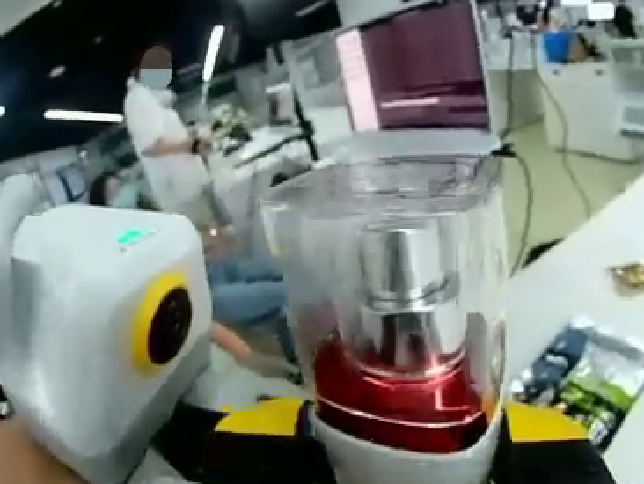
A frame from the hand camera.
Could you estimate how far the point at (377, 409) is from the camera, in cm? Maybe 6.7 cm.
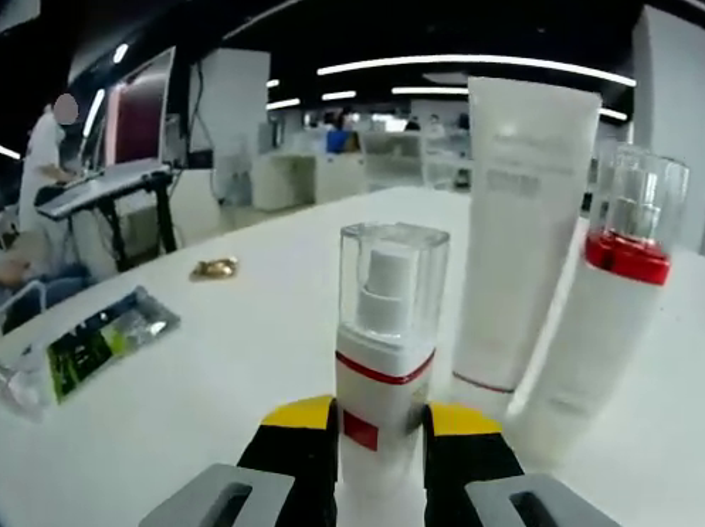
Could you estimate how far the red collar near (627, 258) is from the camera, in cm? Maybe 7.2 cm.
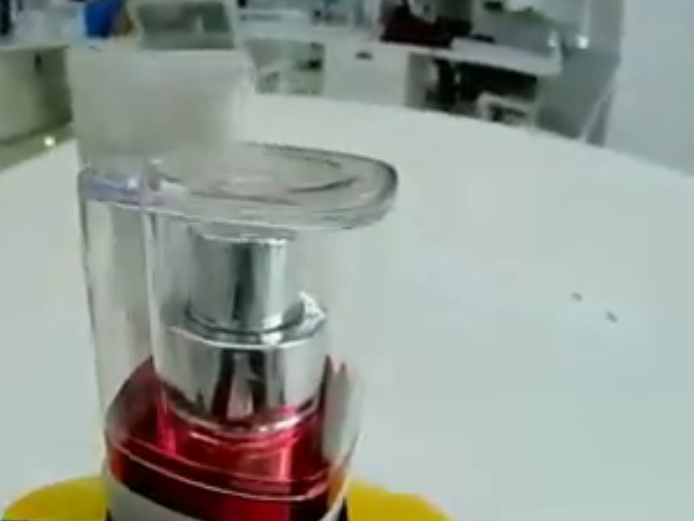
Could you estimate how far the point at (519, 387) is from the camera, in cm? Maybe 28.6 cm.
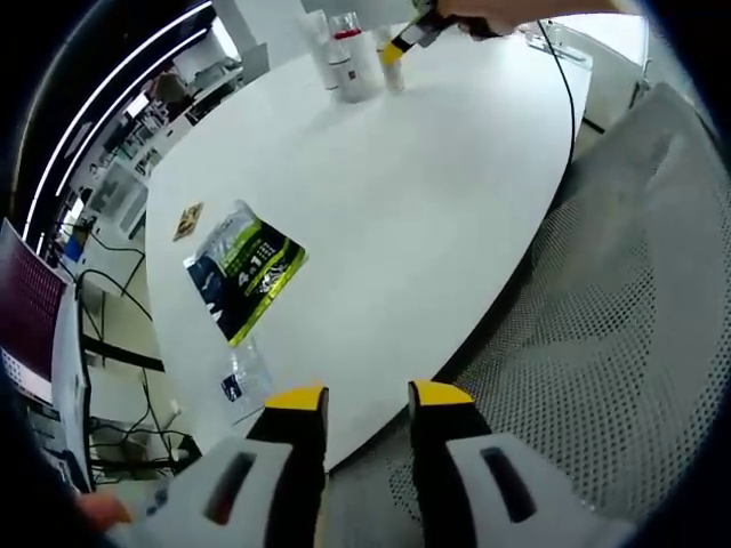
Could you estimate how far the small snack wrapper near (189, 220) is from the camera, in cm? Maybe 30.8 cm.
